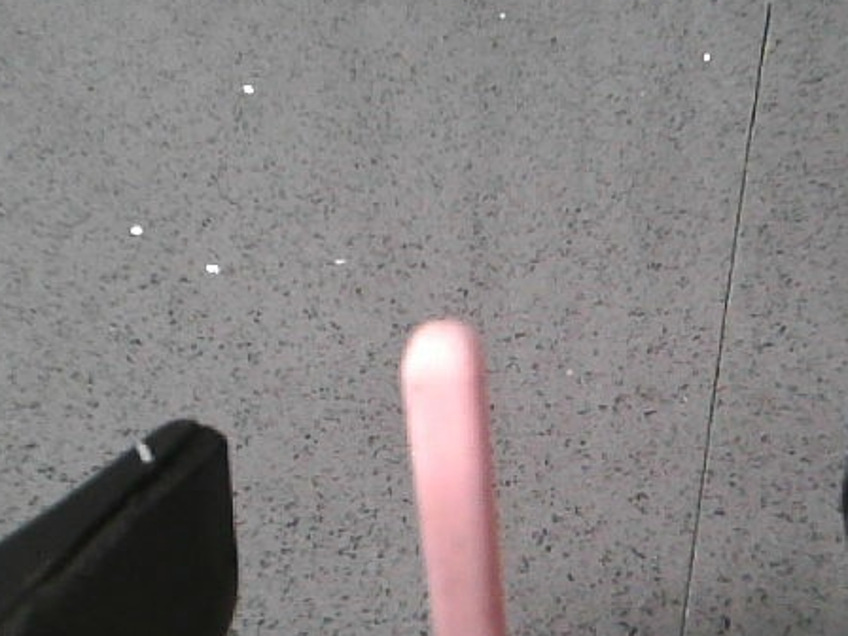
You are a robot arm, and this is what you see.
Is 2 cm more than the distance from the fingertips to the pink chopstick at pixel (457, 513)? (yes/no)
No.

